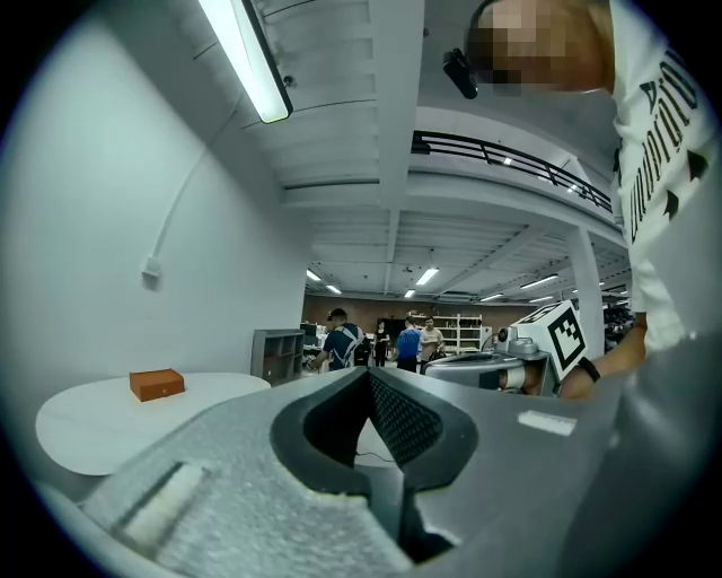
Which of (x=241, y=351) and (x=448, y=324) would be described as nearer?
(x=241, y=351)

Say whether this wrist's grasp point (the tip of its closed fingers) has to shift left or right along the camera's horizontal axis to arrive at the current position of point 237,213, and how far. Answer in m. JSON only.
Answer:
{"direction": "left", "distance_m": 1.019}

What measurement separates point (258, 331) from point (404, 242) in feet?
8.089

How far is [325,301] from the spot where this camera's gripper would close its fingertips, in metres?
5.457

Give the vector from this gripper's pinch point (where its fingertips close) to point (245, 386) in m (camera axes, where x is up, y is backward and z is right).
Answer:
(-0.554, -0.713, -0.715)

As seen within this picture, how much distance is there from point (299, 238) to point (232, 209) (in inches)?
45.81

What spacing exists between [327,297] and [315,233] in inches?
117.30

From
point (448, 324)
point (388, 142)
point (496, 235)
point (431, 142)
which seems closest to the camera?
point (388, 142)

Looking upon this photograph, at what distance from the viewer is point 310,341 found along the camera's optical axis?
4242 mm

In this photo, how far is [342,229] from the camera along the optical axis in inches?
102.26

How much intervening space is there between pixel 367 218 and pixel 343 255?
1503mm

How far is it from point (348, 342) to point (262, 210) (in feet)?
5.225

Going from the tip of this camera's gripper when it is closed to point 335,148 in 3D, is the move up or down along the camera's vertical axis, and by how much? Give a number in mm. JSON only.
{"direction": "up", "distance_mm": 1236}

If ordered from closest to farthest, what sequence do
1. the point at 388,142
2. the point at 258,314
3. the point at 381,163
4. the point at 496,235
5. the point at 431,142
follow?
the point at 388,142
the point at 381,163
the point at 258,314
the point at 431,142
the point at 496,235

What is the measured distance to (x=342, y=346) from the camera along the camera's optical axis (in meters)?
1.746

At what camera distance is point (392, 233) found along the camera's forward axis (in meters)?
2.236

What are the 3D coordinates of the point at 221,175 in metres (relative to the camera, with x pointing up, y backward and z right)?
(0.808, -0.901, -1.027)

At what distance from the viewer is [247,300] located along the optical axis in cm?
136.5

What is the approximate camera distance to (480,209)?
141.7cm

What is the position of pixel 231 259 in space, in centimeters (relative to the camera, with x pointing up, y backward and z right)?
(21.4, -114.9, -103.2)

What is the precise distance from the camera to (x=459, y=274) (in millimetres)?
4003

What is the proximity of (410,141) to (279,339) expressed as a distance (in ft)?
7.071

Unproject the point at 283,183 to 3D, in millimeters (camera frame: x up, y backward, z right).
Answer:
(1151, -1644, -882)

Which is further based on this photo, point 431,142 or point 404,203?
point 431,142

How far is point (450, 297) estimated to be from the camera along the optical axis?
4974 mm

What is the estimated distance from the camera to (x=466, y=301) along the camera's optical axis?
194.38 inches

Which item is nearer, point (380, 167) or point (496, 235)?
point (380, 167)
